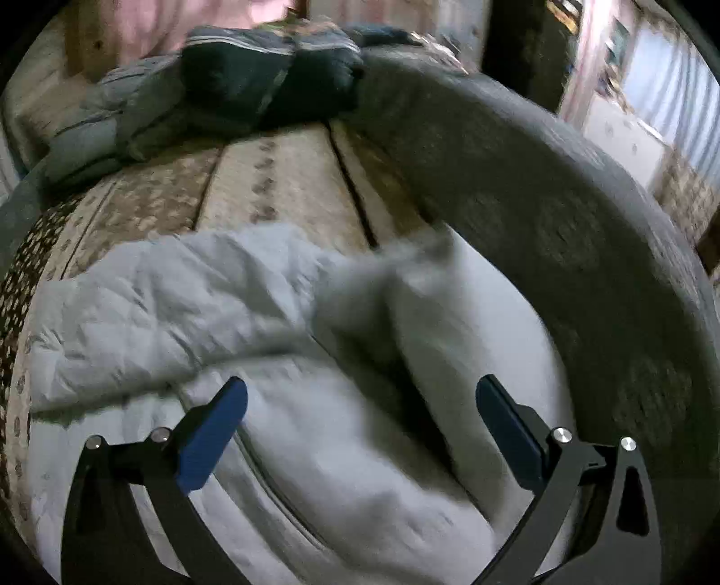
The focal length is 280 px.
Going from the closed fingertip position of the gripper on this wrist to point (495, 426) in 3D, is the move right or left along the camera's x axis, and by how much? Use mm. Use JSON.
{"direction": "right", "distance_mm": 48}

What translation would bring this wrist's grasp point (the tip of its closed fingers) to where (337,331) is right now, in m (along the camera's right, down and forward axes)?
(-0.018, -0.007, 0.090)

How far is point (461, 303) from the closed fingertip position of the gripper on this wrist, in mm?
68

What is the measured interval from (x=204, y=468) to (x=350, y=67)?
89.8cm

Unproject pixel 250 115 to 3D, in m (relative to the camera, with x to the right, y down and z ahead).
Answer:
(-0.301, -0.497, 0.613)

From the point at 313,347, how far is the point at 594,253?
0.255m

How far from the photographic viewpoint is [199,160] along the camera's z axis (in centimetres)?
58.0

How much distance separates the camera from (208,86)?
1.714 feet

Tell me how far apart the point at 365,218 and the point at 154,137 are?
2.681 feet

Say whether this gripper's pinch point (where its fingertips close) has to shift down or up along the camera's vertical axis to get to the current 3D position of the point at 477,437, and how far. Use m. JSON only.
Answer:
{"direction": "down", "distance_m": 0.043}

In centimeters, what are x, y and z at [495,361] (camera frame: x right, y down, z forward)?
(7.5, 3.7, 13.7)

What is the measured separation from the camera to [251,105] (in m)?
0.588

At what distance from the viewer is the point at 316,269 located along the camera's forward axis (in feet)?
0.792

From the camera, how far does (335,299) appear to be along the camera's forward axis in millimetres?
219

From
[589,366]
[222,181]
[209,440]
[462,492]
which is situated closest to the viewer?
[209,440]

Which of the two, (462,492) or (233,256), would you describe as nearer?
(462,492)

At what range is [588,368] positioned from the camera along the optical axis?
6.94 inches

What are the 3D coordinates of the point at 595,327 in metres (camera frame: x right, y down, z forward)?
(0.205, 0.029, 0.174)

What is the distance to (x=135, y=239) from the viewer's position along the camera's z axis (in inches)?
15.93

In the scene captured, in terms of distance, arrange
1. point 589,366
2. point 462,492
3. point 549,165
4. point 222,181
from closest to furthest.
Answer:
point 462,492, point 589,366, point 549,165, point 222,181

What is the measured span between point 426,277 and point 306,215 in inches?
12.58

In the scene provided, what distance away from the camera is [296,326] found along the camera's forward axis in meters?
0.213

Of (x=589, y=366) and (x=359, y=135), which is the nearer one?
(x=589, y=366)

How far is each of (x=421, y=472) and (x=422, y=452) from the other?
0.048 ft

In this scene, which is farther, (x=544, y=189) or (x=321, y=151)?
(x=321, y=151)

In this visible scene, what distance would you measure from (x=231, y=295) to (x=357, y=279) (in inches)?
4.25

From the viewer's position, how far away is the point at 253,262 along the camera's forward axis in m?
0.222
